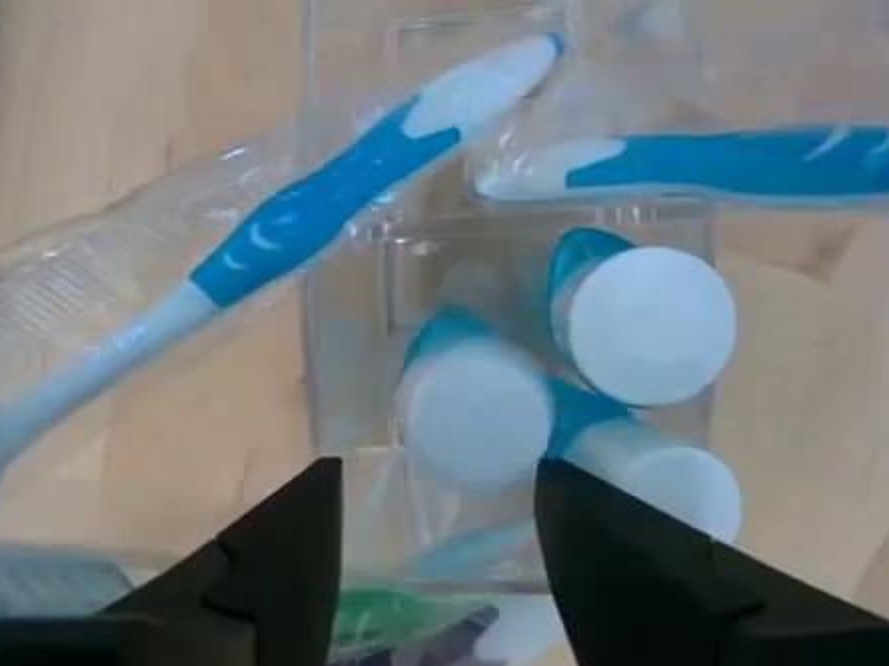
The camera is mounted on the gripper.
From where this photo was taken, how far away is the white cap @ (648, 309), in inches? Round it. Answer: around 4in
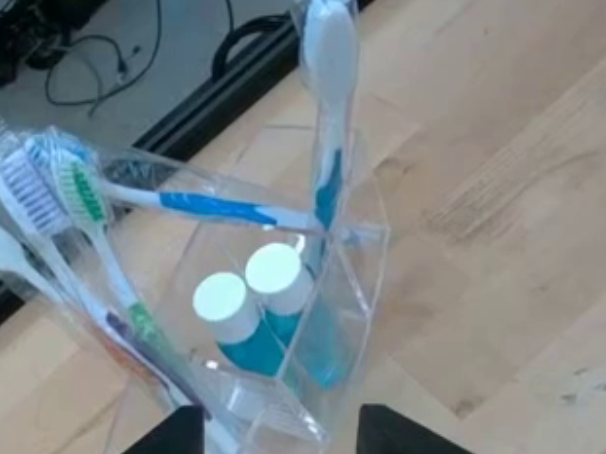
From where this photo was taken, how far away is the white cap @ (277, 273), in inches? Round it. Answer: around 9in
